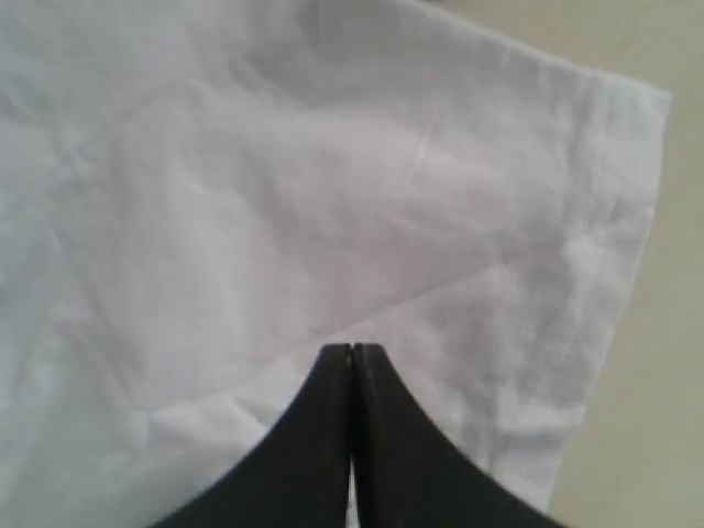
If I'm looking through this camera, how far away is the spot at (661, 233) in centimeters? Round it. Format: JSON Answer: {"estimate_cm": 19}
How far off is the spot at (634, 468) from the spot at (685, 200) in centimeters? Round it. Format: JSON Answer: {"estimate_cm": 10}
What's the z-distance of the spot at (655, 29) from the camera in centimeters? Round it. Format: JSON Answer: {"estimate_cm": 18}
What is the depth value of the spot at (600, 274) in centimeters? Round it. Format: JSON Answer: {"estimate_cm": 19}
